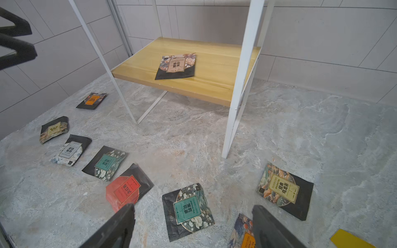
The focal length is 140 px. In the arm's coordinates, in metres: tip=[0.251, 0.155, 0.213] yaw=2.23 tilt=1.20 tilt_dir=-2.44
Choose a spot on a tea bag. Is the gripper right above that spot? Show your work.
Tea bag: at (176, 65)
Spot straight below the gripper: (205, 245)
Gap right in the image ≈ -0.043 m
Gap up in the image ≈ 0.279 m
Image right, in the arm's axes = (cos(yaw), sin(yaw)) = (cos(2.23), sin(2.23)) = (-0.612, 0.790)
Image up, in the arm's axes = (-sin(yaw), cos(yaw)) = (-0.790, -0.612)
Move = gap right × image right + gap up × image up = -0.043 × (-0.612, 0.790) + 0.279 × (-0.790, -0.612) = (-0.194, -0.205) m
New position = tip + move = (0.251, 0.155) + (-0.194, -0.205) = (0.057, -0.050) m
Distance to move = √((-0.194)² + (-0.205)²) = 0.282 m
Lined up (within 0.02 m)? 0.282 ≥ 0.02, so no
